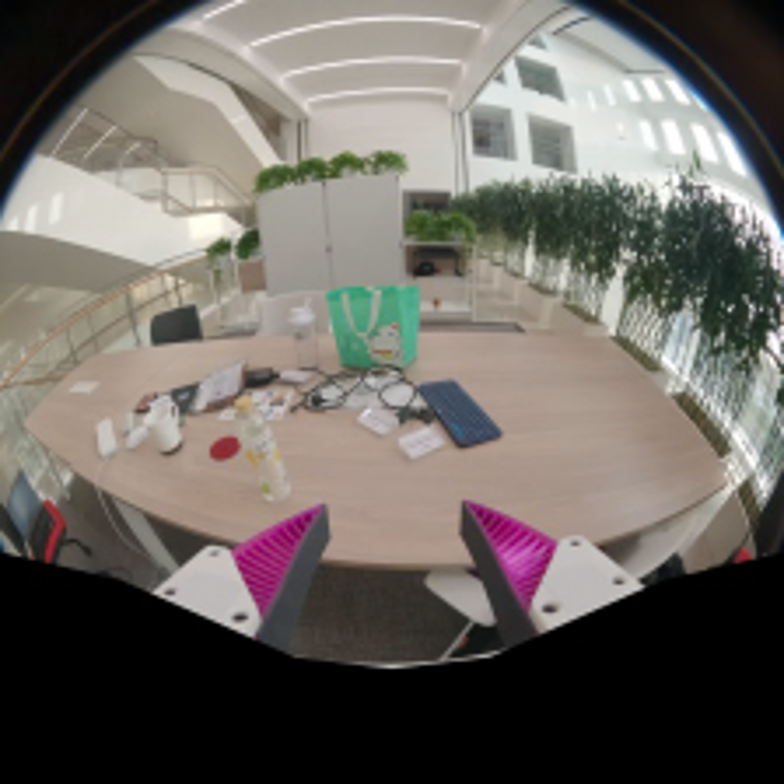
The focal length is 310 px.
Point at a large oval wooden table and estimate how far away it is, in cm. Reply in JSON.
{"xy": [526, 449], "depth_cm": 64.0}
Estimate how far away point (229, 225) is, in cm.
526.8
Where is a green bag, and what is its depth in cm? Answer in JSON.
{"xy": [376, 327], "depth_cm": 91.2}
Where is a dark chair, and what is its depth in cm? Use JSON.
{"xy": [176, 323], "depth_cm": 166.5}
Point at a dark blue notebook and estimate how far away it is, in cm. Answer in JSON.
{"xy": [460, 414], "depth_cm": 75.4}
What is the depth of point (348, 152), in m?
2.507
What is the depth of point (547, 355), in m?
1.049
